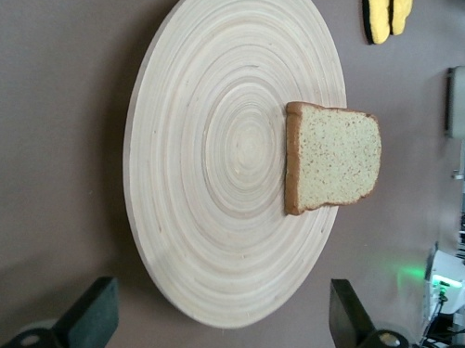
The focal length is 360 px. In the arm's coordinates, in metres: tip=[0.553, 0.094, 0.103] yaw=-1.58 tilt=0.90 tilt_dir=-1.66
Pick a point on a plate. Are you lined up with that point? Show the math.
Plate: at (217, 155)
Spot straight below the gripper: (133, 246)
Gap right in the picture: about 0.103 m
Gap up in the picture: about 0.037 m
Picture right, in the arm's axes = (cos(yaw), sin(yaw)) = (cos(-1.58), sin(-1.58)) = (-0.009, -1.000)
Picture up, in the arm's axes = (-sin(yaw), cos(yaw)) = (1.000, -0.009)
Move = gap right * picture right + gap up * picture up = 0.103 * (-0.009, -1.000) + 0.037 * (1.000, -0.009) = (0.036, -0.103) m
Goal = tip + move = (0.553, 0.094) + (0.036, -0.103) = (0.589, -0.009) m
Distance to move = sqrt(0.036^2 + (-0.103)^2) = 0.109 m
Lined up (within 0.02 m)? 0.109 >= 0.02, so no
